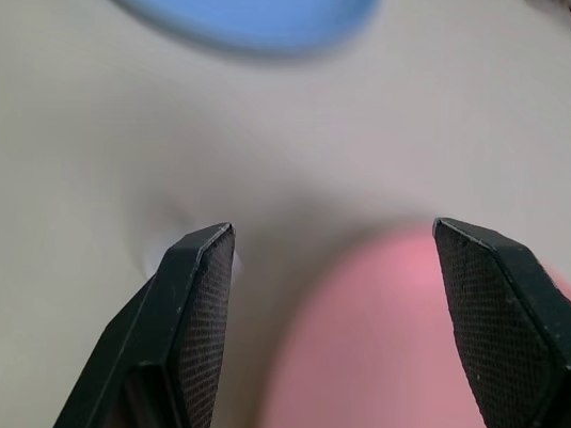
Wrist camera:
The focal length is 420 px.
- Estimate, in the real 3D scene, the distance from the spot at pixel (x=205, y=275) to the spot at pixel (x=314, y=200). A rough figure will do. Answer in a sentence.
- distance from the spot at pixel (x=205, y=275) to the spot at pixel (x=314, y=200) is roughly 14 cm
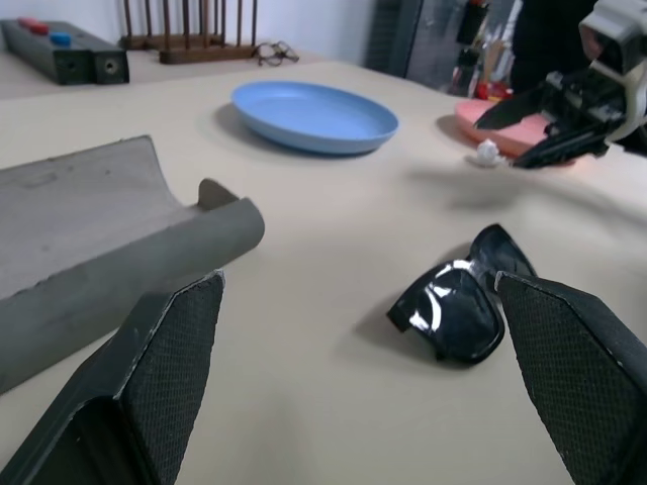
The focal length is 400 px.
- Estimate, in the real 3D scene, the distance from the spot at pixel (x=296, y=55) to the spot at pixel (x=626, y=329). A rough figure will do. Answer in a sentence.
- distance from the spot at pixel (x=296, y=55) to the spot at pixel (x=626, y=329) is roughly 82 cm
